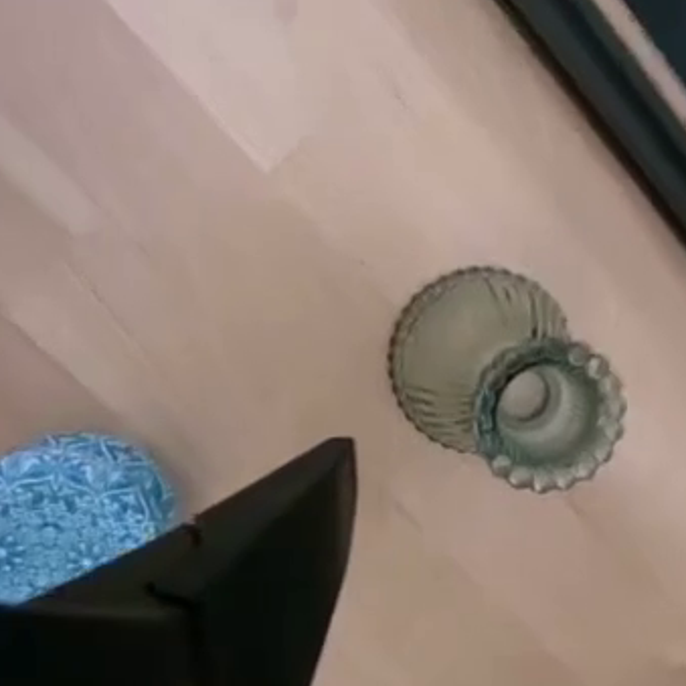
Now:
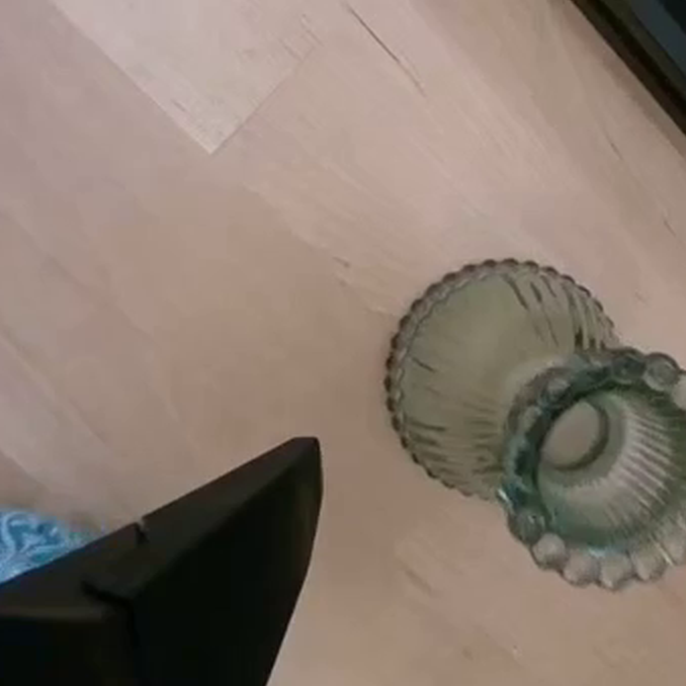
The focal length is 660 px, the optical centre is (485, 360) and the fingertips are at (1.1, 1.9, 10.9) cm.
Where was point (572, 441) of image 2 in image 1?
[521, 398]
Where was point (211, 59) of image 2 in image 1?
[271, 101]
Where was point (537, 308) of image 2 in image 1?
[506, 306]
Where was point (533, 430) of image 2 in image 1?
[493, 386]
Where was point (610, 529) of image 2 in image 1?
[542, 456]
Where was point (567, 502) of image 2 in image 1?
[516, 439]
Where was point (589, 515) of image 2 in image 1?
[530, 448]
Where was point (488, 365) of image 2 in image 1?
[468, 345]
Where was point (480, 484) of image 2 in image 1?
[459, 433]
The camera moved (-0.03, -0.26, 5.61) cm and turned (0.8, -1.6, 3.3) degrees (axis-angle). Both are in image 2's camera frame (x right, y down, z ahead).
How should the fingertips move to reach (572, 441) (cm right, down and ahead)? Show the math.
In image 1: (521, 398)
Lens distortion: small
Corrected for the turn = (521, 398) rotated by (-0.8, 1.6, -3.3) degrees = (542, 405)
Shift in y = 405 - 441 = -36 px
Pixels from centre = 405 - 360 = 45 px
Depth = (focal length × move down - pixels from centre × move ahead) / shift = (660 × (-0.26) - 45 × 5.61) / (-36) = (-171.6 - 252.45) / (-36) = -424.05 / (-36) = 11.8 cm
Right of the camera = (x - centre x) × depth / focal length = (572 - 485) × 11.8 / 660 = 1.6 cm
Down from the camera = (y - centre y) × depth / focal length = (441 - 360) × 11.8 / 660 = 1.4 cm
From the fingertips = (right, down, depth) - fingertips = (1.6, 1.4, 11.8) - (1.1, 1.9, 10.9) = (0.5, -0.5, 0.9) cm
Between the fingers? maybe
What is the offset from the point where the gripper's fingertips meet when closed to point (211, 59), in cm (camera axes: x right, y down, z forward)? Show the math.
In image 1: (271, 101)
Lens distortion: small
Corrected for the turn = (271, 101) rotated by (-0.8, 1.6, -3.3) degrees = (278, 126)
Shift in x = 278 - 211 = 67 px
Pixels from centre = 278 - 485 = -207 px
Depth = (focal length × move right - pixels from centre × move ahead) / shift = (660 × (-0.03) - (-207) × 5.61) / 67 = (-19.8 - (-1161.27)) / 67 = 1141.47 / 67 = 17.0 cm
Right of the camera = (x - centre x) × depth / focal length = (211 - 485) × 17.0 / 660 = -7.1 cm
Down from the camera = (y - centre y) × depth / focal length = (59 - 360) × 17.0 / 660 = -7.8 cm
From the fingertips = (right, down, depth) - fingertips = (-7.1, -7.8, 17.0) - (1.1, 1.9, 10.9) = (-8.2, -9.7, 6.1) cm
Between the fingers? no
